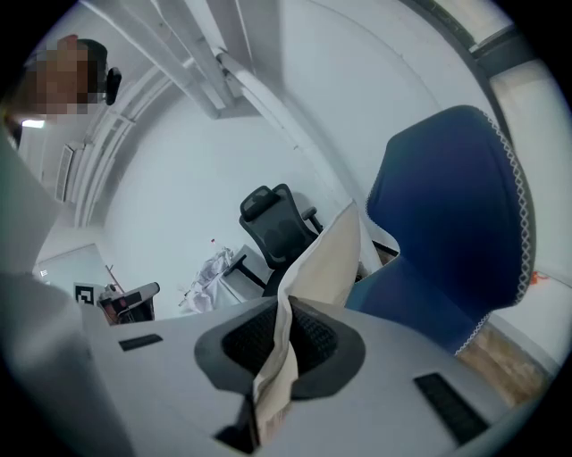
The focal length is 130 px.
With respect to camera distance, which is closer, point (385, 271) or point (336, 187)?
point (385, 271)

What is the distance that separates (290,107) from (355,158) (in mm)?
610

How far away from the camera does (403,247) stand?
364 millimetres

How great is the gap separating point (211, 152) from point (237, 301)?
1.263 m

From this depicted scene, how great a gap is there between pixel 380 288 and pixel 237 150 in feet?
4.481

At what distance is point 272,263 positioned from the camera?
109.6cm

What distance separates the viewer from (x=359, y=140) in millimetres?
530

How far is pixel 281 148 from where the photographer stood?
107.0cm

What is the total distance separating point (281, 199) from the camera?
3.408 ft

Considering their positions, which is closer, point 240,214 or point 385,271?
point 385,271

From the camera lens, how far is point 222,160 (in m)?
1.083

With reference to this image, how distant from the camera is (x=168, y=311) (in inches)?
51.34

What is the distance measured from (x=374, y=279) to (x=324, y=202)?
2.765 ft

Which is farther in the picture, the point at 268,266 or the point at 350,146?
the point at 268,266

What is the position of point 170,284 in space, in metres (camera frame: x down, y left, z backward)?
(0.639, 1.349, -1.245)

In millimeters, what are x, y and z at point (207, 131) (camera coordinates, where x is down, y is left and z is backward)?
(-955, 747, -1033)

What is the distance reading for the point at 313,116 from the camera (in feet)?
2.240

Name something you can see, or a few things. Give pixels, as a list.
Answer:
- cream fabric [326, 260]
